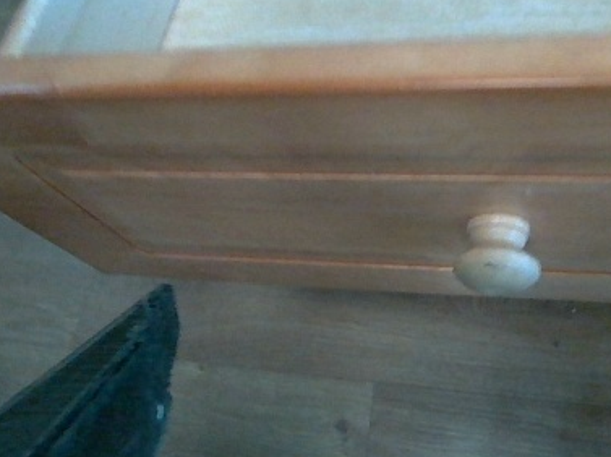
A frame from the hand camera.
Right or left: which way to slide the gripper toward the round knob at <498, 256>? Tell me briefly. The round knob at <498, 256>? right.
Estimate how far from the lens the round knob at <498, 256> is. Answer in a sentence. The depth is 17.7 cm.
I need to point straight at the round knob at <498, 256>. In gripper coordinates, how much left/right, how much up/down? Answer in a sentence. You'd move 2.6 cm right and 4.3 cm down.
